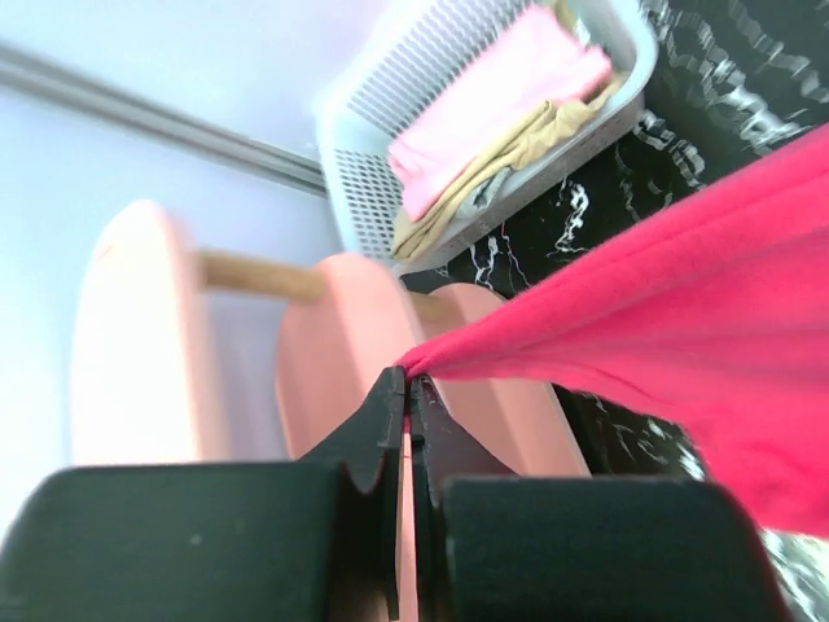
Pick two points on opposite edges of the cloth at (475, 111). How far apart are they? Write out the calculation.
Real size ≈ 23.2 cm
Edge pixels: (393, 172), (574, 39)
Size in the image = √((574 − 393)² + (172 − 39)²) = 225 px
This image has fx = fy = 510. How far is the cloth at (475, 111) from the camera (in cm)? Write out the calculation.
Distance = focal length × real size / size in the image = 510 × 23.2 / 225 = 52.6 cm
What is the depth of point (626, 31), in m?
0.374
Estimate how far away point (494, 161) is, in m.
0.422
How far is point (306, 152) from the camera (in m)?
0.675
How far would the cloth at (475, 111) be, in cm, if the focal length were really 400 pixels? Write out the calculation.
Distance = focal length × real size / size in the image = 400 × 23.2 / 225 = 41.2 cm
